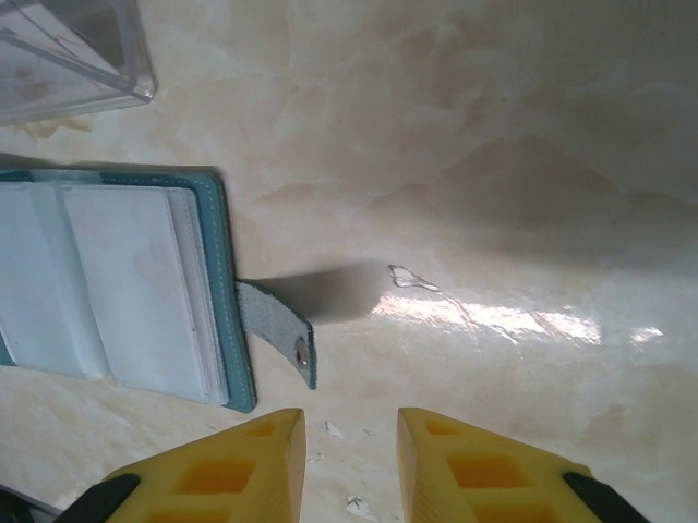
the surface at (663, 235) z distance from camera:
11 cm
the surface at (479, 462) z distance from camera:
7 cm
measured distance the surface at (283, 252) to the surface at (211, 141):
5 cm
